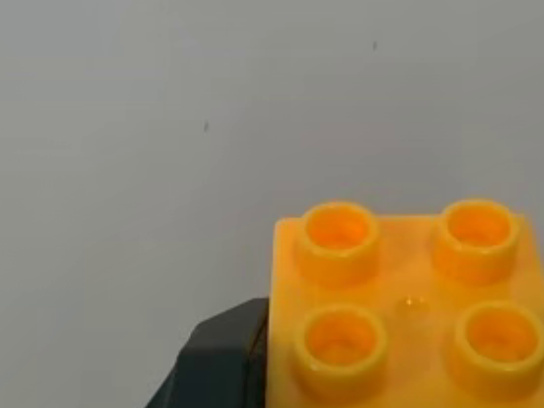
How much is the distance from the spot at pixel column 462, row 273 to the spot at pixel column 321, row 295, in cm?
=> ~1.5 cm
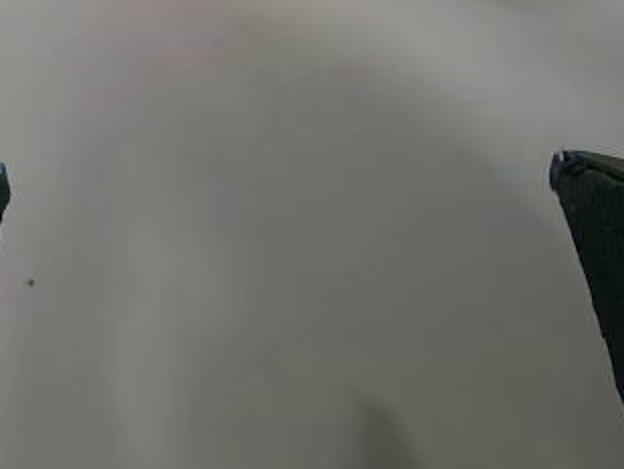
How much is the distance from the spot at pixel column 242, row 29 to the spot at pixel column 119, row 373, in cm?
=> ~9.9 cm
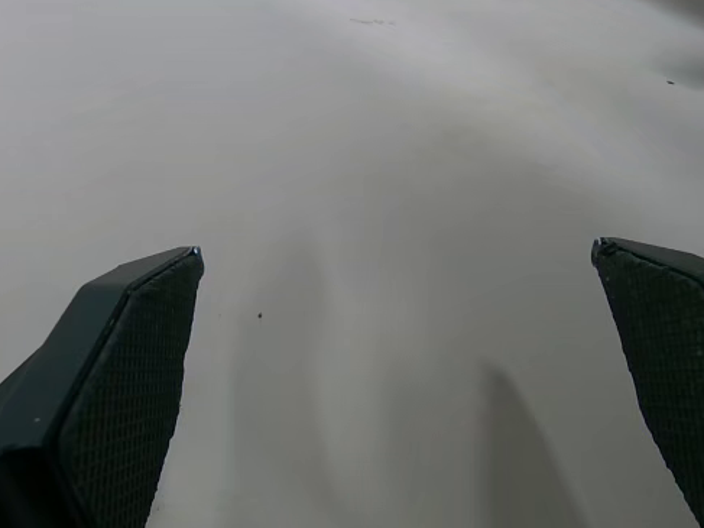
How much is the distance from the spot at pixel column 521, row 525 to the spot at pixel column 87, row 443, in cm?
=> ~8.1 cm
